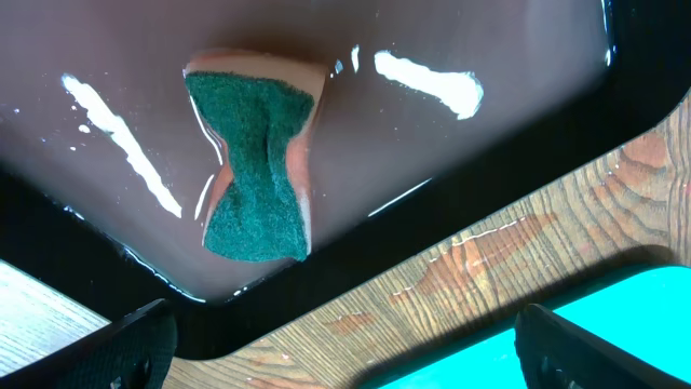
**Question:** To line the hand up with the sponge near [257, 109], how far left or right, and how far up or down?
**Answer:** 0.03m to the left and 0.04m up, roughly.

**Question:** Along the approach direction, how far must the gripper still advance to reach the sponge near [257, 109]?
**Answer:** Roughly 0.06m.

**Question:** gripper to the black tray near [51, 244]: go left or go right?
**Answer:** Confirmed: left.

**Question:** How much more forward travel do the fingers need to be level with the black tray near [51, 244]?
**Answer:** 0.06m forward.

